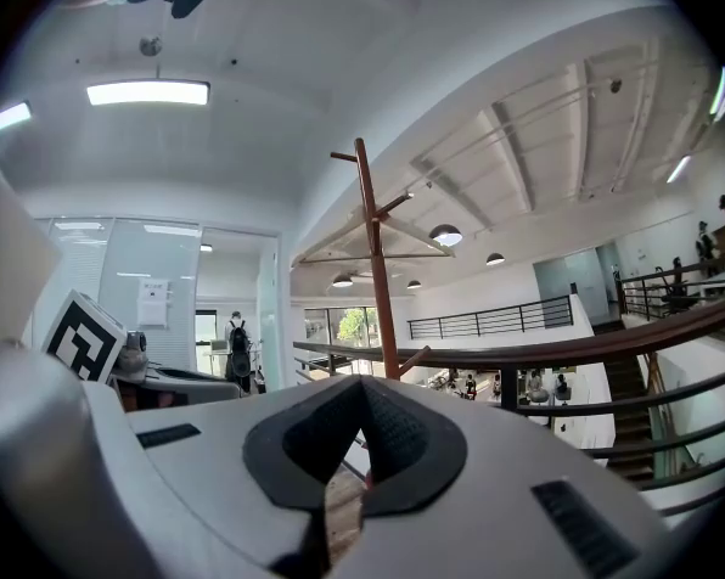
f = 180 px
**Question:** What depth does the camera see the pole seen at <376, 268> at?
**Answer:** 0.44 m

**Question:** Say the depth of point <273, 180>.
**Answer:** 2.25 m

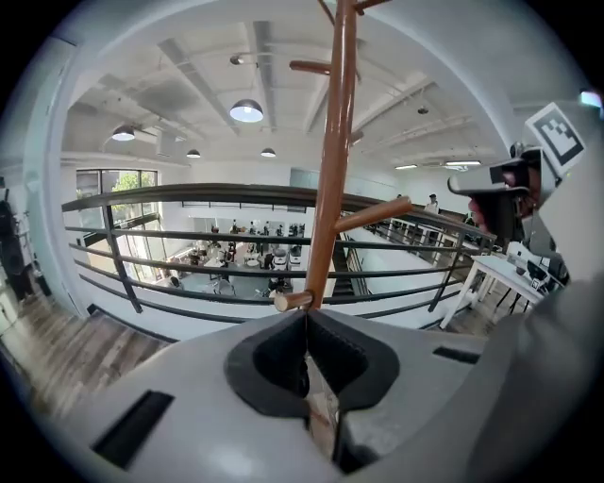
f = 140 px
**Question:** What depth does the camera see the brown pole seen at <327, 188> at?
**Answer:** 0.16 m

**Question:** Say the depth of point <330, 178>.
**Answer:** 0.15 m

